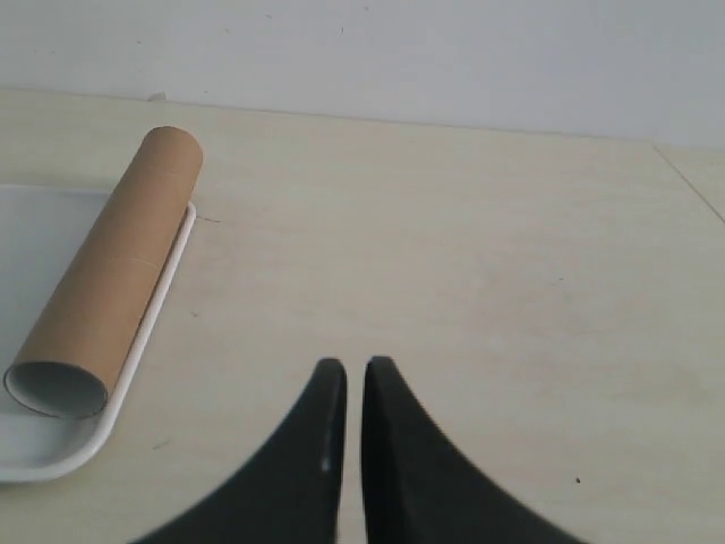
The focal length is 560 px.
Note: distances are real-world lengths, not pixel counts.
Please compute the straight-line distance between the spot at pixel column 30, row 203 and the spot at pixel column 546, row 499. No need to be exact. 43 cm.
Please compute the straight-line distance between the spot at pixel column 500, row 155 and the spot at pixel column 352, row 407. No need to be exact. 38 cm.
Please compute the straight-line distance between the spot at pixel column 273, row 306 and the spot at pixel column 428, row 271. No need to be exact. 12 cm.
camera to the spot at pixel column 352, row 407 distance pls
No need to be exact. 32 cm.
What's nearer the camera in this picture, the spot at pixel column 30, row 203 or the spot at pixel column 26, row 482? The spot at pixel column 26, row 482.
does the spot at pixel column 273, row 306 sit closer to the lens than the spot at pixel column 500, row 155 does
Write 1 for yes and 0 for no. 1
